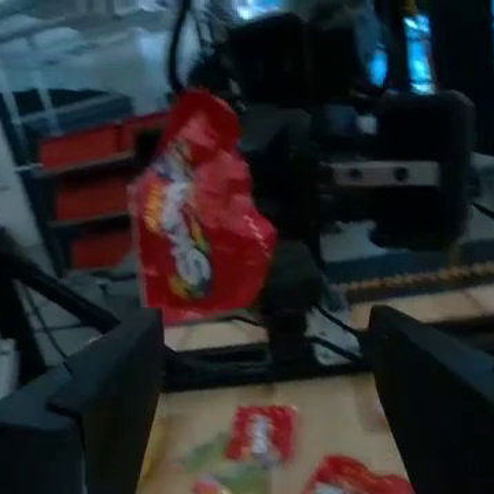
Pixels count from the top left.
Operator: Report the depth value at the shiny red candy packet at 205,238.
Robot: 0.139 m
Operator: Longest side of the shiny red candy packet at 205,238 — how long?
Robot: 0.074 m
